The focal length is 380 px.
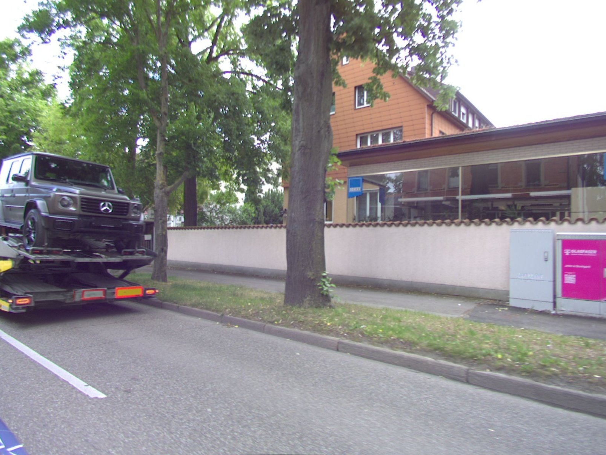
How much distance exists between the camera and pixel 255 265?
13.4 m

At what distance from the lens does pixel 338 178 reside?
293 inches

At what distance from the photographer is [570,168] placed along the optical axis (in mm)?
13161

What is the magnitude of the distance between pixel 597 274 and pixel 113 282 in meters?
9.43

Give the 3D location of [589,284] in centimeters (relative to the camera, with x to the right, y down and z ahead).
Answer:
(524, 101, 722)

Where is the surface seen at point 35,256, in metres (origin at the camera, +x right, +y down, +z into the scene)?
(-4.25, 0.44, 5.79)

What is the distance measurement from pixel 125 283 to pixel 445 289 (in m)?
7.40

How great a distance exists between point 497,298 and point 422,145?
4894 millimetres

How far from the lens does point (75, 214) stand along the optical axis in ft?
18.9

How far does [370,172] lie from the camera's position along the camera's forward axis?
13126mm

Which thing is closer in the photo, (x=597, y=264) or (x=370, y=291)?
(x=597, y=264)

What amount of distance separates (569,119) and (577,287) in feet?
14.0

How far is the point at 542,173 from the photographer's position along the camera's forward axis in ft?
46.2

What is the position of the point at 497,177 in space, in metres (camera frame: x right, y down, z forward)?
(7.45, -1.88, 14.91)

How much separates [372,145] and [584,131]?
5.58 metres

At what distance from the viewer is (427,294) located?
956 centimetres

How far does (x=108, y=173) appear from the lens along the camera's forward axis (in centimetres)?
842

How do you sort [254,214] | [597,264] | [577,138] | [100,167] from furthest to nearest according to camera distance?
1. [254,214]
2. [577,138]
3. [100,167]
4. [597,264]

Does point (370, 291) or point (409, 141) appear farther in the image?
point (409, 141)

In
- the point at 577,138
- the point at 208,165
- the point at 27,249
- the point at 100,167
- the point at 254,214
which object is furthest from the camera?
the point at 254,214

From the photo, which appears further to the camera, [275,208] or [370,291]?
[275,208]

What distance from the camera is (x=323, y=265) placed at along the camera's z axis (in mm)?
7046

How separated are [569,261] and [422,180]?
8945mm
